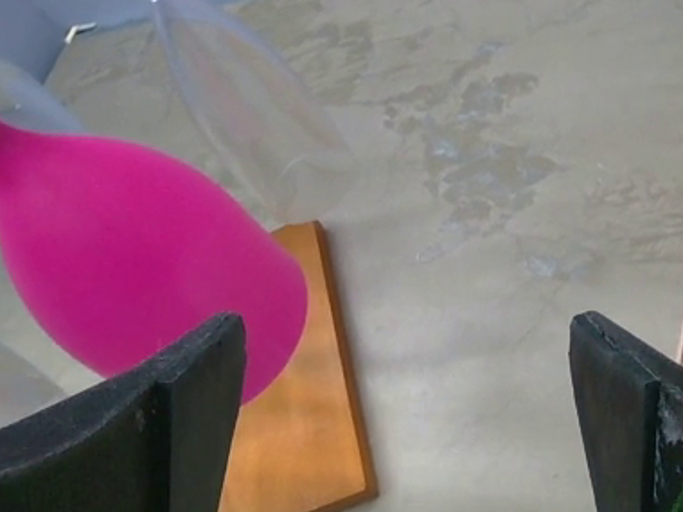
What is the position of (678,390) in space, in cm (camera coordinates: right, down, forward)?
(4.8, 1.9, 9.5)

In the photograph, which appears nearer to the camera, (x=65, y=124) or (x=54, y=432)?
(x=54, y=432)

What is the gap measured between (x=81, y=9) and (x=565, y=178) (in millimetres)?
686

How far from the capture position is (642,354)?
0.368ft

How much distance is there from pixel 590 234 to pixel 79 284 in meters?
0.320

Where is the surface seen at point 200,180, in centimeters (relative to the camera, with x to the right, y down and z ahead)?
(-4.8, -2.6, 24.7)

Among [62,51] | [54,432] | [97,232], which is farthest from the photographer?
[62,51]

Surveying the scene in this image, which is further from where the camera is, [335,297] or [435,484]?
[335,297]

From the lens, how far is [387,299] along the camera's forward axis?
48.2cm

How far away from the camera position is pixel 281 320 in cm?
26.3

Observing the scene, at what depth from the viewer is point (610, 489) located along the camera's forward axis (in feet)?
0.385

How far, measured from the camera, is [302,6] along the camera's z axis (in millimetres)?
707

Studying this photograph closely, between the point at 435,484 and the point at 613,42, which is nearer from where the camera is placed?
the point at 435,484

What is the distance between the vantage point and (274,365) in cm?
26.3

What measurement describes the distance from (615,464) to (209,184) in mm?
175

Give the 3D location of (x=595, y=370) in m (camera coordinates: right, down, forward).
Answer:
(0.047, 0.021, 0.126)

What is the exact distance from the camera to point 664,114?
45.4cm

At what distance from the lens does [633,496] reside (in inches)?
4.12

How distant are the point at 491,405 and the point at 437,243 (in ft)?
0.410

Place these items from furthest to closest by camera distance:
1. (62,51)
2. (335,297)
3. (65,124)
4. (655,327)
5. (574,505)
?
1. (62,51)
2. (335,297)
3. (65,124)
4. (655,327)
5. (574,505)

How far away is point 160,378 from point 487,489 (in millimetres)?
318

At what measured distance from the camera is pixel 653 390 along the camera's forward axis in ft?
0.318

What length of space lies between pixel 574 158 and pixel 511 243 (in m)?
0.075
